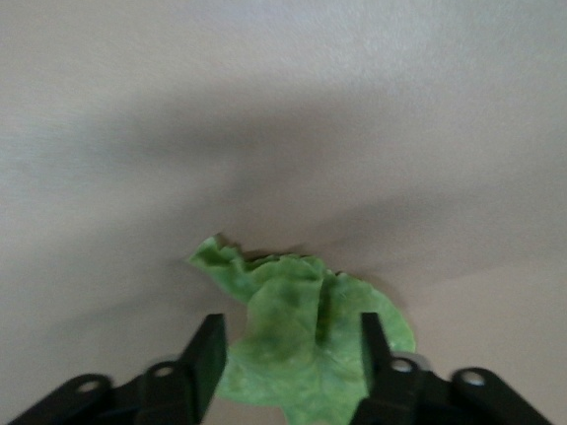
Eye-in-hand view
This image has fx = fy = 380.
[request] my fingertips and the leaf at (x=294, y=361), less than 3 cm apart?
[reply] yes
